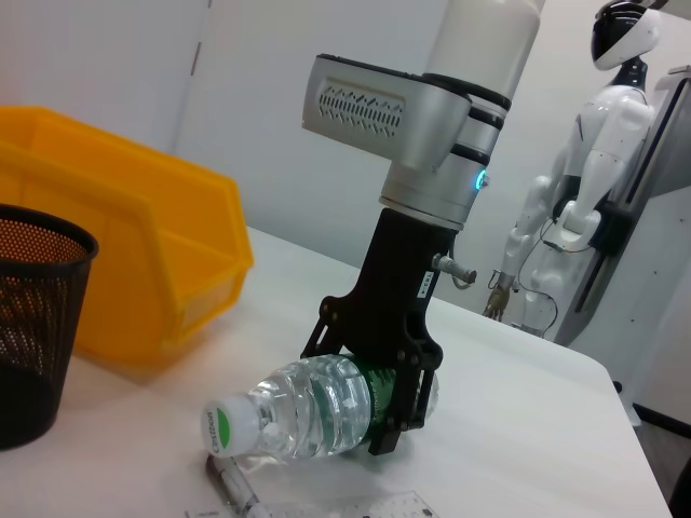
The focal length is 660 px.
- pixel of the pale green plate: not in view
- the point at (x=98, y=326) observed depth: 17 in
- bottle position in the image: (x=313, y=406)
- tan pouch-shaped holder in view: NO
